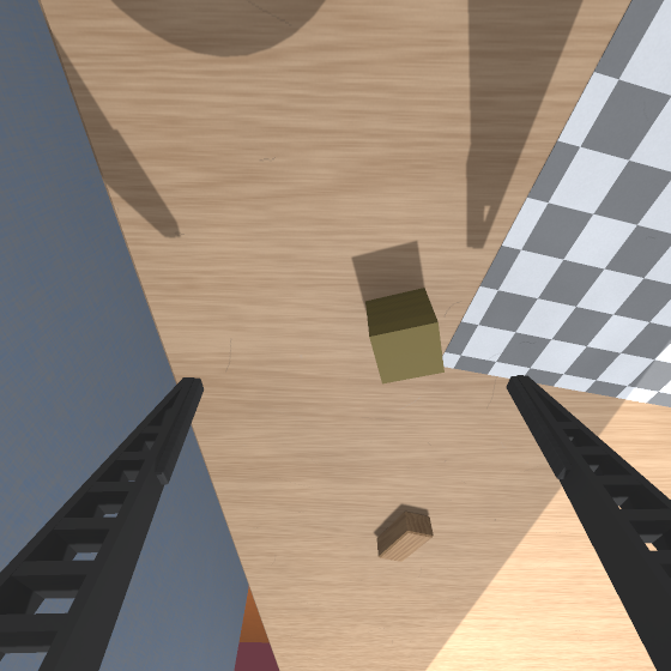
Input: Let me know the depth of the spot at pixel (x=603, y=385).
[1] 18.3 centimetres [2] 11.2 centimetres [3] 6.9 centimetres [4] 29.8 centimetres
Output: 1
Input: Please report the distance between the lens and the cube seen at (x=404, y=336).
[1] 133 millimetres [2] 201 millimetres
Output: 1
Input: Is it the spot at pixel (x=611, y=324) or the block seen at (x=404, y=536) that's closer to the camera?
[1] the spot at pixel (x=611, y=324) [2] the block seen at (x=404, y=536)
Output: 1
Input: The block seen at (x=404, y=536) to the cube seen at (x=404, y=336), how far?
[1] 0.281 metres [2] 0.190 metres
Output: 2
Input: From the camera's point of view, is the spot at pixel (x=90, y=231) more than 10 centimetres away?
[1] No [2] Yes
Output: 2
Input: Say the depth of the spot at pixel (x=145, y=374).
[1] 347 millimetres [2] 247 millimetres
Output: 1
